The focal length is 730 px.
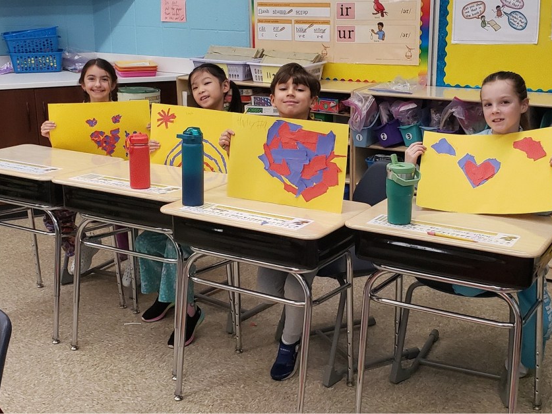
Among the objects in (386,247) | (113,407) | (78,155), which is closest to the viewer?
(386,247)

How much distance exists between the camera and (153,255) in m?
2.75

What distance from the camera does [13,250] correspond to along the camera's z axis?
4167 millimetres

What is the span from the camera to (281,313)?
3.25 meters

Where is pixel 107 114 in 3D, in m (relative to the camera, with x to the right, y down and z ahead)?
(-0.74, -0.41, 3.22)

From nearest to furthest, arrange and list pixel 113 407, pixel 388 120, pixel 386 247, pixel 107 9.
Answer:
1. pixel 386 247
2. pixel 113 407
3. pixel 388 120
4. pixel 107 9

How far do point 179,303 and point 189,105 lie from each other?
1.08 meters

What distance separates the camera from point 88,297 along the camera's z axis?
11.4 feet

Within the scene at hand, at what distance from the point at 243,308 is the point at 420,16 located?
1.88 metres

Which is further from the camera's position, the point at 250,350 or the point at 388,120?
the point at 388,120

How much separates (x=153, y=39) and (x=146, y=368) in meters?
3.04

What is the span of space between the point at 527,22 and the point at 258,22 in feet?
5.58

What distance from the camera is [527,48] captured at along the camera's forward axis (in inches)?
144

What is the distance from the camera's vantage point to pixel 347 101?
3863 millimetres

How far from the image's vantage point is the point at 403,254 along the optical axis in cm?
205

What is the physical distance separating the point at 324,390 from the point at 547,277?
1.56 m

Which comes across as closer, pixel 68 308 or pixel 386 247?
pixel 386 247

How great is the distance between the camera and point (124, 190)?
2.58 metres

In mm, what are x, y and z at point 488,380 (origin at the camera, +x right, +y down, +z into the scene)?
(772, 630, 2625)

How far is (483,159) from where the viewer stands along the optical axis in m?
2.26

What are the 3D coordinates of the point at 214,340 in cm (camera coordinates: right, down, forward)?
(-25, 55, 300)

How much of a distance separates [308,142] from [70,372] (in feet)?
4.18

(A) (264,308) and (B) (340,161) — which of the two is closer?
(B) (340,161)
